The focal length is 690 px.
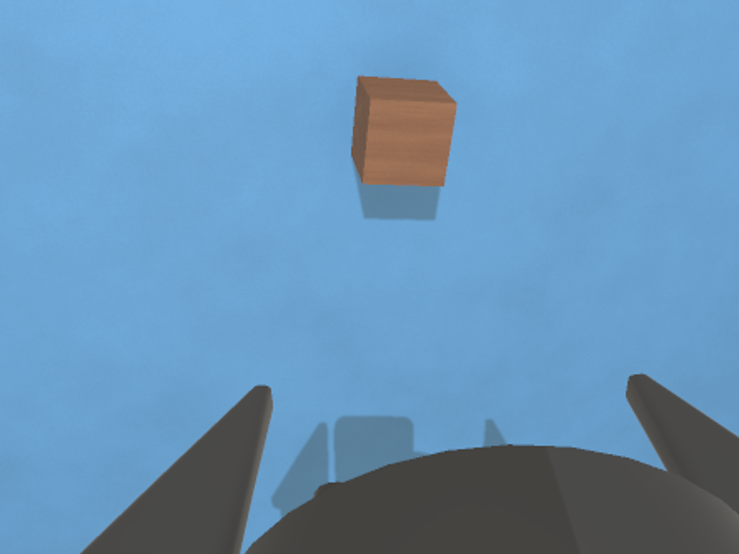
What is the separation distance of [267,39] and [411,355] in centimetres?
13.6

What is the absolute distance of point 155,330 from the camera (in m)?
0.261

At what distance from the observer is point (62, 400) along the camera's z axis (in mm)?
270

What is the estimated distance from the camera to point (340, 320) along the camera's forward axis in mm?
272

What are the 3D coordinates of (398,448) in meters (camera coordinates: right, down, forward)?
(0.013, 0.078, 0.312)

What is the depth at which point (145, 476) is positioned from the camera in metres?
0.297

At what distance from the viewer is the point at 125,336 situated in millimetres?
261

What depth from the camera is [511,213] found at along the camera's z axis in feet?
0.856

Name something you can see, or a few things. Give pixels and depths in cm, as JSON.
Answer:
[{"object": "cube", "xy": [401, 132], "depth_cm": 21.1}]

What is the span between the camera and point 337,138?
9.29 inches

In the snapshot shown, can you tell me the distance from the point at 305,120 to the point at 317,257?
51 millimetres

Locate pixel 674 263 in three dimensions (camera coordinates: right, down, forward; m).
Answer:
(0.126, -0.005, 0.285)

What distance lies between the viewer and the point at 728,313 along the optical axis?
30.4cm
